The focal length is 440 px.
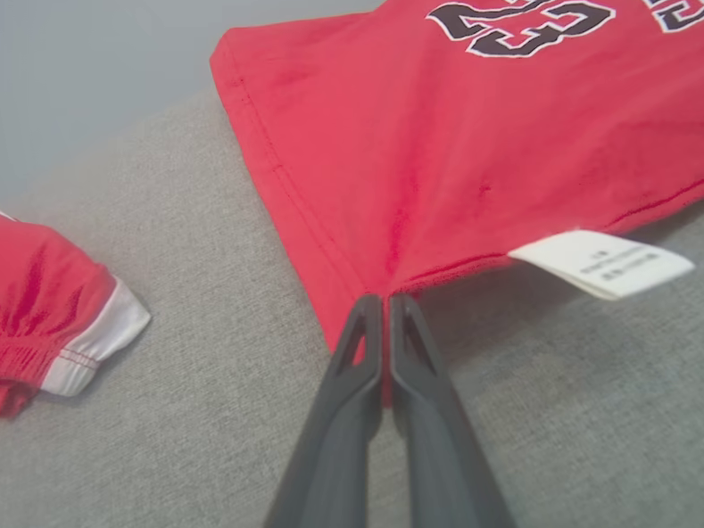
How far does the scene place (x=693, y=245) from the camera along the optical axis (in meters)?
0.133

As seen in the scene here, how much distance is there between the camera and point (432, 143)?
189 millimetres

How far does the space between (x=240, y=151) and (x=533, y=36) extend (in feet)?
0.562

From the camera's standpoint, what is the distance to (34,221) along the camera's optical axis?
0.317 meters

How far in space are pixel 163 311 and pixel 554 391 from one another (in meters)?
0.156

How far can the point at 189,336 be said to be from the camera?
180 mm

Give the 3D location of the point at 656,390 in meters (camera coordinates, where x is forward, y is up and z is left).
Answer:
(0.115, -0.035, -0.084)

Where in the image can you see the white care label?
(600, 262)

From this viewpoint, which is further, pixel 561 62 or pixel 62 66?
pixel 62 66

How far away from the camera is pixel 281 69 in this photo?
0.276m

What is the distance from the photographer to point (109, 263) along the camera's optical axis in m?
0.234

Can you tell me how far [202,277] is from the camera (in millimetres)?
198

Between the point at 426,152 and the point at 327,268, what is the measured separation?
68 millimetres

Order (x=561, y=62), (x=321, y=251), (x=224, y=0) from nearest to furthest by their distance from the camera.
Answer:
(x=321, y=251), (x=561, y=62), (x=224, y=0)

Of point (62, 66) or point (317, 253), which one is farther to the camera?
point (62, 66)

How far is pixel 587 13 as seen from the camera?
21.2 cm

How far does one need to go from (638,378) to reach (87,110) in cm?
75.9

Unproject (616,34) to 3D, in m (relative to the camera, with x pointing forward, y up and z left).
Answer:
(0.194, 0.110, -0.126)
